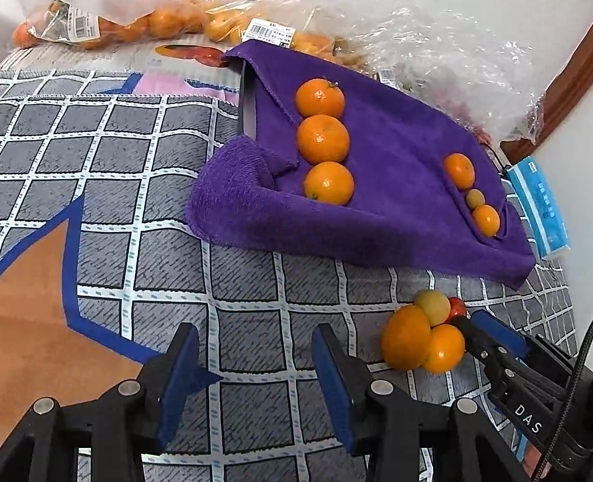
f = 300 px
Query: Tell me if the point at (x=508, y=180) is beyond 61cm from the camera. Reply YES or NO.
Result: NO
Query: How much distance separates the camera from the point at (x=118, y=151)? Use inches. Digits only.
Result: 6.5
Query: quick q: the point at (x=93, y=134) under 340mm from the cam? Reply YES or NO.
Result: YES
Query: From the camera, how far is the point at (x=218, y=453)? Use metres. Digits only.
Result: 0.103
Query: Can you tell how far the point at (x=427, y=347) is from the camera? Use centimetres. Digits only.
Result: 16.1
